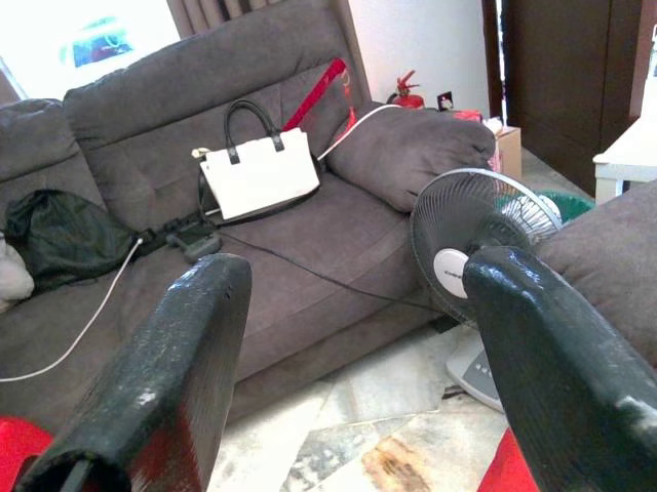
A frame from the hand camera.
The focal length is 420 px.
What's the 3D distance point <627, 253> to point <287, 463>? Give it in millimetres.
837 millimetres
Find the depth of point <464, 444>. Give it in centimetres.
90.8 centimetres
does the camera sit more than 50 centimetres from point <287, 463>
yes
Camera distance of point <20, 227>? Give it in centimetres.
107.0 centimetres
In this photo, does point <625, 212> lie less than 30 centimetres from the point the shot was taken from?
no
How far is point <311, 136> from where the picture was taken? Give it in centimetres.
126.7 centimetres
